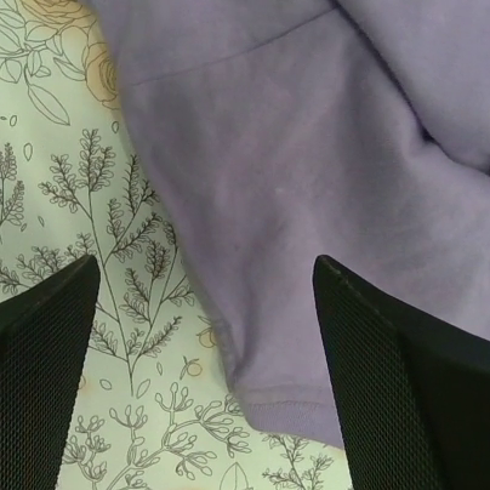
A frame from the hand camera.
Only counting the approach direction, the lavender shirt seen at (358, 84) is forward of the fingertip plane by 0.04 metres.
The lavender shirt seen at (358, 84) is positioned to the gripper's right.
